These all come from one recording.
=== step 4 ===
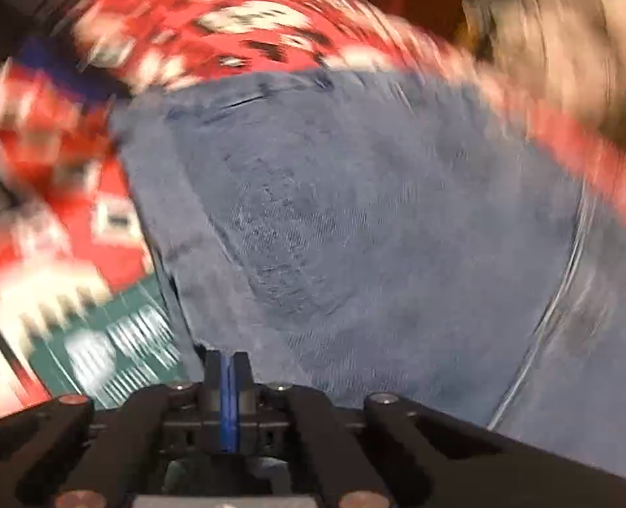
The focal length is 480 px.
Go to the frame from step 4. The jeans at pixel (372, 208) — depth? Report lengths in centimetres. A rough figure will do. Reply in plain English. The jeans at pixel (372, 208) sits 26 cm from the camera.
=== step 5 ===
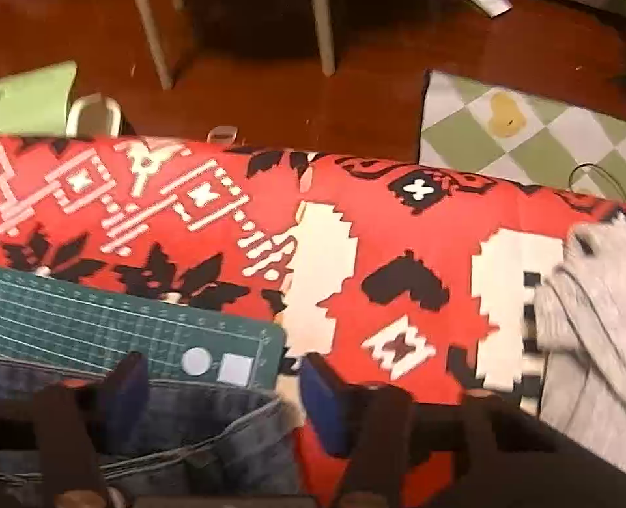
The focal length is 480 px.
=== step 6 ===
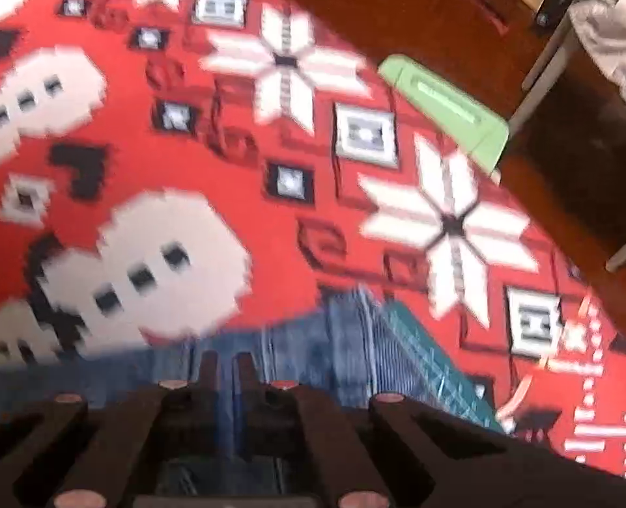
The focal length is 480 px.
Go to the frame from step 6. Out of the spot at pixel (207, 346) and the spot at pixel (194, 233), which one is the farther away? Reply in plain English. Of the spot at pixel (207, 346) and the spot at pixel (194, 233), the one farther from the camera is the spot at pixel (194, 233).
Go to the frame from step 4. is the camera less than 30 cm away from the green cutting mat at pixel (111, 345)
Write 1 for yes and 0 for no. 1
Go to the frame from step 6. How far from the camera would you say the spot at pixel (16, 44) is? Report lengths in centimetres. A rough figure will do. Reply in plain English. The distance between the lens and the spot at pixel (16, 44) is 24 cm.
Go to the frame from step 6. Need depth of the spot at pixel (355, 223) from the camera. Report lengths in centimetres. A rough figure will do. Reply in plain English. The spot at pixel (355, 223) has a depth from the camera of 22 cm.
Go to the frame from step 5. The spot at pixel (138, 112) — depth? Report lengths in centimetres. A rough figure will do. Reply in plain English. The camera is separated from the spot at pixel (138, 112) by 95 cm.
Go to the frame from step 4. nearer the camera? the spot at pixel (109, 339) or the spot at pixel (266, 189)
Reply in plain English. Of the spot at pixel (109, 339) and the spot at pixel (266, 189), the camera is closer to the spot at pixel (109, 339).
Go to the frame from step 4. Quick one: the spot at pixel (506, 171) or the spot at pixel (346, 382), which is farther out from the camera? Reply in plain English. Between the spot at pixel (346, 382) and the spot at pixel (506, 171), the one lying at greater depth is the spot at pixel (506, 171).
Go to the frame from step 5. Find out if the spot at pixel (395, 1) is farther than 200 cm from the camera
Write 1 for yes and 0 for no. 0
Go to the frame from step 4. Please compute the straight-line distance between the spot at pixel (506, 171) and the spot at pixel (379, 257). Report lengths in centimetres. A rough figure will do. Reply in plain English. distance from the spot at pixel (506, 171) to the spot at pixel (379, 257) is roughly 15 cm
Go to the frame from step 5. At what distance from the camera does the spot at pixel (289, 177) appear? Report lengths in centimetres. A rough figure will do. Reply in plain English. The camera sees the spot at pixel (289, 177) at a depth of 26 cm.
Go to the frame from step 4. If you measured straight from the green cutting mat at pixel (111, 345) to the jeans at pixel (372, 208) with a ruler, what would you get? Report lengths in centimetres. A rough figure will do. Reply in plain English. The estimated distance from the jeans at pixel (372, 208) to the green cutting mat at pixel (111, 345) is 15 cm.
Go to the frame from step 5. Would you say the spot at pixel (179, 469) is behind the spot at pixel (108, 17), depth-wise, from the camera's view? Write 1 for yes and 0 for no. 0
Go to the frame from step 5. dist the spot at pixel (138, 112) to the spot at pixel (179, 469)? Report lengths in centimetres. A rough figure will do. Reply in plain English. The spot at pixel (138, 112) and the spot at pixel (179, 469) are 93 cm apart.
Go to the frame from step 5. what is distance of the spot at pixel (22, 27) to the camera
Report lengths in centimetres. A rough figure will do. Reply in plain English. Relative to the camera, the spot at pixel (22, 27) sits at a depth of 115 cm.
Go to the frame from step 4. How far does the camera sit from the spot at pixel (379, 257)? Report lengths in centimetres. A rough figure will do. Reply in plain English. The camera sees the spot at pixel (379, 257) at a depth of 24 cm.
